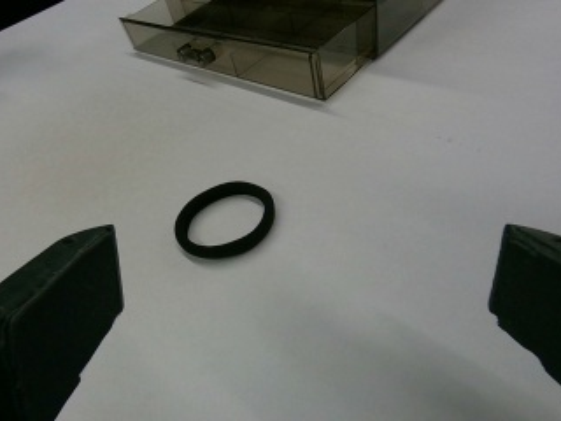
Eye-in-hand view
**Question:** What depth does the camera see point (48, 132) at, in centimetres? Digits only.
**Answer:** 29.0

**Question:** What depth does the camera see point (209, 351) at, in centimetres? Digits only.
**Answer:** 14.2

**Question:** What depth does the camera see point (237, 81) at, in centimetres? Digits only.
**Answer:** 28.1

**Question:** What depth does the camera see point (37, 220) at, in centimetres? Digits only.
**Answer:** 21.8

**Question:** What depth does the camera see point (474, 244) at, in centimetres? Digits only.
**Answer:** 15.1

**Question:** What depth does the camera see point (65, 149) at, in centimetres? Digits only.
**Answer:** 26.6

